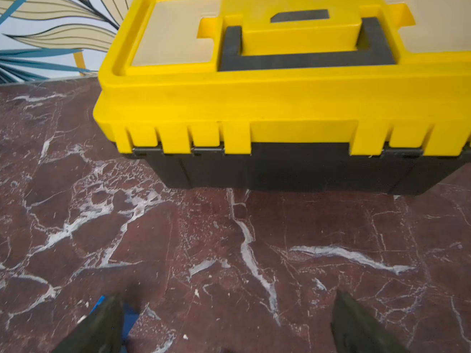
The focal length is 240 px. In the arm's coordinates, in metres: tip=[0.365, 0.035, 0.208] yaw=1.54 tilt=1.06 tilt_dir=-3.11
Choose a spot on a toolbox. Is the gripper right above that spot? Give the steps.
Toolbox: at (317, 102)
Spot straight below the gripper: (246, 327)
Error right in the picture ≈ 0.062 m
Error up in the picture ≈ 0.124 m
Picture right, in the arm's axes = (cos(yaw), sin(yaw)) = (cos(1.54), sin(1.54)) = (0.031, 1.000)
Picture up, in the arm's axes = (-sin(yaw), cos(yaw)) = (-1.000, 0.031)
Move = error right × picture right + error up × picture up = 0.062 × (0.031, 1.000) + 0.124 × (-1.000, 0.031) = (-0.122, 0.066) m
Target = tip + move = (0.365, 0.035) + (-0.122, 0.066) = (0.243, 0.101) m
Distance to move = √((-0.122)² + 0.066²) = 0.139 m
Lined up (within 0.02 m)? 0.139 ≥ 0.02, so no
